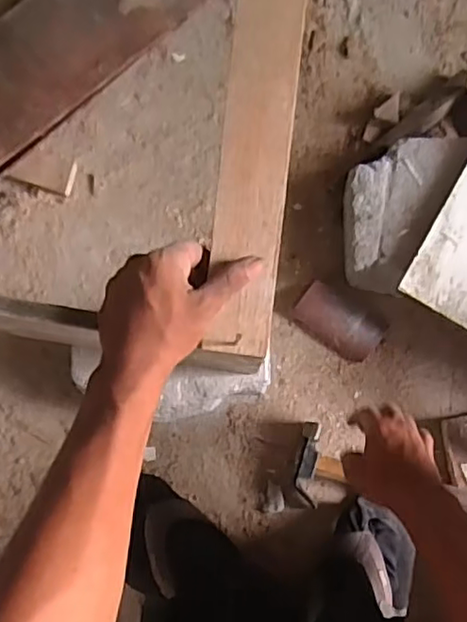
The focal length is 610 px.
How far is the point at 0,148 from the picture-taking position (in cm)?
72.9

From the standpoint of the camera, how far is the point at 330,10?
31.40 inches

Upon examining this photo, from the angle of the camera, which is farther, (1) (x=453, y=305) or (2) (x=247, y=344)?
(1) (x=453, y=305)

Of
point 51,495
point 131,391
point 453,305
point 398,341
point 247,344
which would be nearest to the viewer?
point 51,495

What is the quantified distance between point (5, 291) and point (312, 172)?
0.38 meters

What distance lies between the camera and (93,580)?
1.075 feet

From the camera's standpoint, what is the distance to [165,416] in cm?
66.6

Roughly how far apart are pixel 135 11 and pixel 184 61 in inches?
2.68

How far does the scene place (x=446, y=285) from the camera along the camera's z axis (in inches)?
25.40

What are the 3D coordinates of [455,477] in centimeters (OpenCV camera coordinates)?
(25.8, 19.3, 66.7)

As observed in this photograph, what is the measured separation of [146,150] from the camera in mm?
772

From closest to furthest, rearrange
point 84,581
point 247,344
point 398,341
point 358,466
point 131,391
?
point 84,581 → point 131,391 → point 247,344 → point 358,466 → point 398,341

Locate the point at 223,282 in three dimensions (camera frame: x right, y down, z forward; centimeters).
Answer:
(-0.6, -1.7, 47.9)

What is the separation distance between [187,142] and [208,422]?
323 millimetres

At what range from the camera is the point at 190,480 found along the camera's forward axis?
0.69 meters

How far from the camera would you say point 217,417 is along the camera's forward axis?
706mm

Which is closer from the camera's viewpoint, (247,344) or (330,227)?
(247,344)

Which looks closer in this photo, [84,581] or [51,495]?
[84,581]

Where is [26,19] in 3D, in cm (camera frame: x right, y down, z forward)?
(-21.1, -29.3, 75.5)

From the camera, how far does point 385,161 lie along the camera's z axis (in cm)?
69.9

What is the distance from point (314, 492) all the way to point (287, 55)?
43.5 centimetres

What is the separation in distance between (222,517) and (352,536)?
15.2cm

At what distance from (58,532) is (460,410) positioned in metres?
0.51
